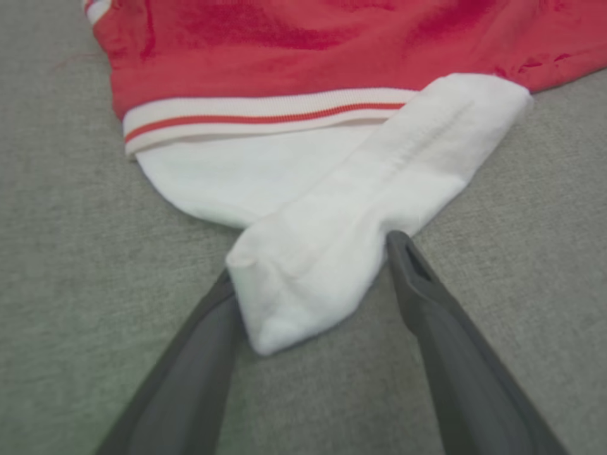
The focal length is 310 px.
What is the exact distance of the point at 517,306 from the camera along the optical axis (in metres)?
0.097

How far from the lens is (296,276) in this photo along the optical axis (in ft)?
0.291

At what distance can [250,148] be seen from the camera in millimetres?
114

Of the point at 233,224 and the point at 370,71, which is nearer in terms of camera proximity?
the point at 233,224

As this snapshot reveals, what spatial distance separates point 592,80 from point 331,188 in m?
0.199

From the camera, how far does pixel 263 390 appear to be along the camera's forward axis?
8.2 cm

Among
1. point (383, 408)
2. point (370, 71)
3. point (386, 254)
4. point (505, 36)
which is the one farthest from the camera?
point (505, 36)

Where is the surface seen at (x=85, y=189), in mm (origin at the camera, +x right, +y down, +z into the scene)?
(-72, -13, 108)

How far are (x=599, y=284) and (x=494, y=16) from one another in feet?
0.496

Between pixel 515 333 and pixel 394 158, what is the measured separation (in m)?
0.071

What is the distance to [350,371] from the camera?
0.280 feet

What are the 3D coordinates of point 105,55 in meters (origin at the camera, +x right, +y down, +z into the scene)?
(-0.091, -0.079, 0.146)

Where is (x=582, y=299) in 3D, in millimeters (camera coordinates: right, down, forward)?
(100, 26, 99)

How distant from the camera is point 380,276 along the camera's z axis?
0.331ft

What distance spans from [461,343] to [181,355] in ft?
0.189

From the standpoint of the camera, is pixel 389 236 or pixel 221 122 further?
pixel 221 122

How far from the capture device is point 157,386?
6.1cm

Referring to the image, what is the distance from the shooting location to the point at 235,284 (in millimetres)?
81

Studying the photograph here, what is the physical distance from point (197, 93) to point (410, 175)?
8.6cm

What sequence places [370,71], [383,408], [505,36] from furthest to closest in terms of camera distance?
1. [505,36]
2. [370,71]
3. [383,408]

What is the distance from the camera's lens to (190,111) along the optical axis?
116 mm

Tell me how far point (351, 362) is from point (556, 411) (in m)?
0.064

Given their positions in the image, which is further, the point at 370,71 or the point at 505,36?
the point at 505,36
